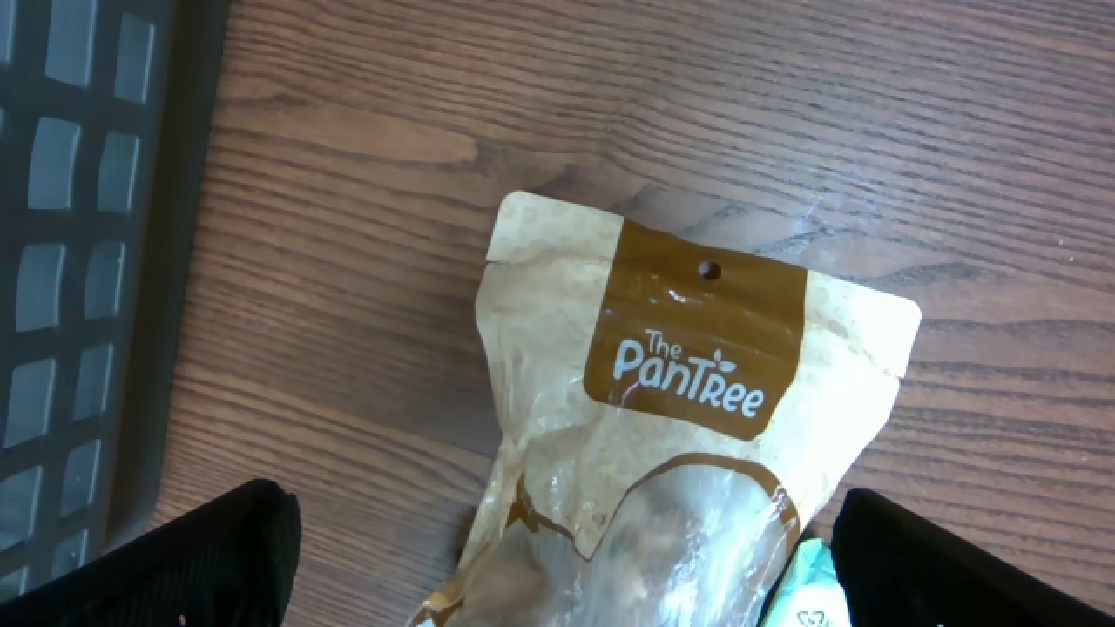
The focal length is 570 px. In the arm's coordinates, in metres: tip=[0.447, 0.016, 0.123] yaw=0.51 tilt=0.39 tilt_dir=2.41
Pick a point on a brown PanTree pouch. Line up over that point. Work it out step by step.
Brown PanTree pouch: pixel (699, 363)
Going straight down, the gripper lands at: (593, 396)
Offset right in the picture ≈ 0.033 m
Offset up in the picture ≈ 0.010 m
Picture right, in the arm's axes = (cos(yaw), sin(yaw)) = (cos(0.51), sin(0.51)) = (0.873, 0.488)
Picture up, in the arm's axes = (-sin(yaw), cos(yaw)) = (-0.488, 0.873)
Move = offset right × picture right + offset up × picture up = 0.033 × (0.873, 0.488) + 0.010 × (-0.488, 0.873) = (0.024, 0.025) m
Target = tip + move = (0.447, 0.016) + (0.024, 0.025) = (0.471, 0.041) m
Distance to move = √(0.024² + 0.025²) = 0.035 m
Lined up already (within 0.02 m)? 0.035 ≥ 0.02, so no
